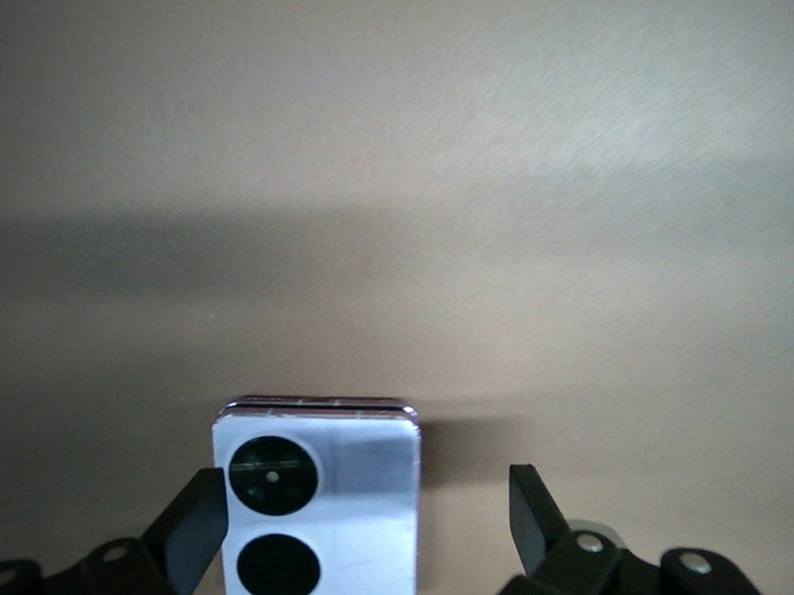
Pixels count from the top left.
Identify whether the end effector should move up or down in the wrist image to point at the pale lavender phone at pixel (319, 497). down
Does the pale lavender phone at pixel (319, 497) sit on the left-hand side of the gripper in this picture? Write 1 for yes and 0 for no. 1
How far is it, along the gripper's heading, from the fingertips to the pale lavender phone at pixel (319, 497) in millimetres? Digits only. 9
